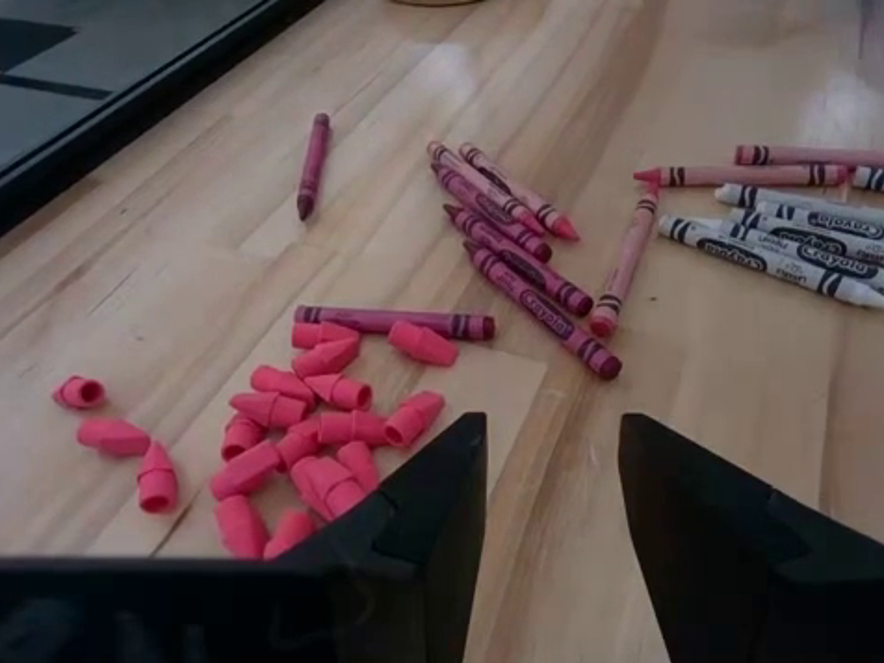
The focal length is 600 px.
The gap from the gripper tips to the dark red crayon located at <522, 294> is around 5.1 inches.
